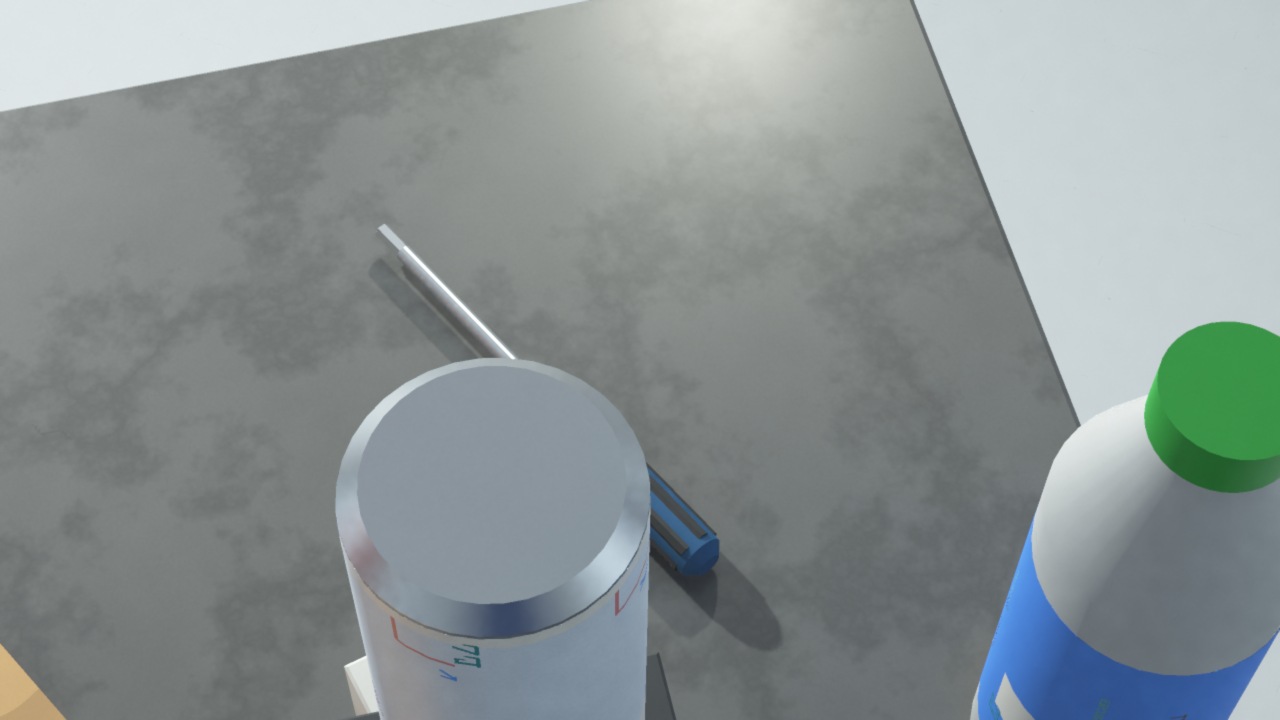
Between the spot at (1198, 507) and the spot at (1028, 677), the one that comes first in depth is the spot at (1198, 507).
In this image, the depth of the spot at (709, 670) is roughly 597 millimetres.
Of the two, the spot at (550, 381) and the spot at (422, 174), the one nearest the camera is the spot at (550, 381).
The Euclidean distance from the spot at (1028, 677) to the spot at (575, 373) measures 169 millimetres.
